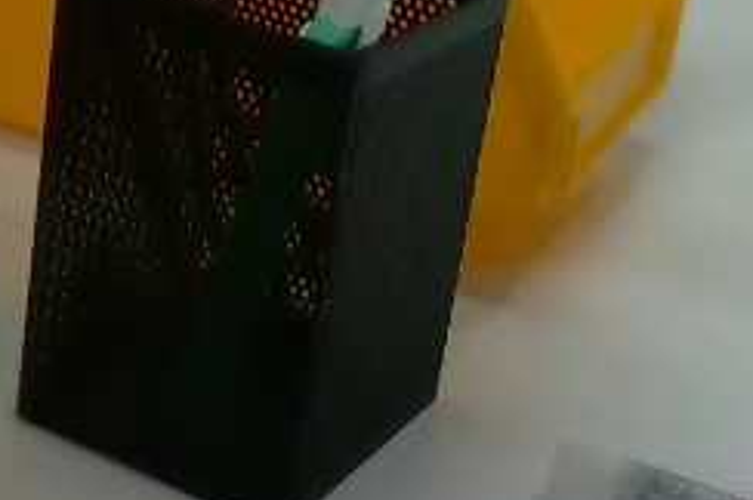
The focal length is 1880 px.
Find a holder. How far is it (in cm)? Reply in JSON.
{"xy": [260, 208], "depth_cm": 37.6}
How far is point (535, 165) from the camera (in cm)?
50.0
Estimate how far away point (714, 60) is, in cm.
72.1
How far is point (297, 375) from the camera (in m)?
0.38
